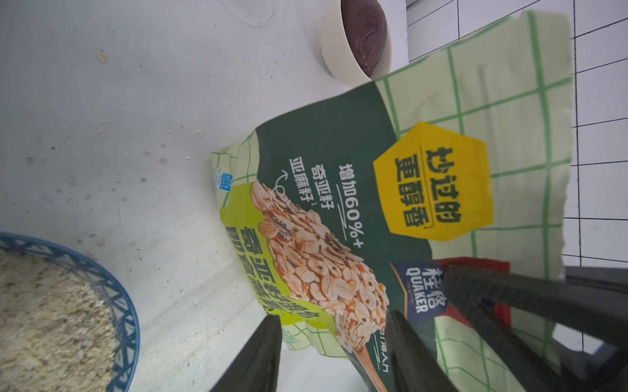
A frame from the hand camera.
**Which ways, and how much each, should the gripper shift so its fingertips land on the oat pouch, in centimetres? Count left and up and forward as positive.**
-3.7, 5.7, 1.8

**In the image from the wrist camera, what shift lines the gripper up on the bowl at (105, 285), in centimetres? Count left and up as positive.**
10.7, 0.1

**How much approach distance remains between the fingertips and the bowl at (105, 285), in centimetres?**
1.7

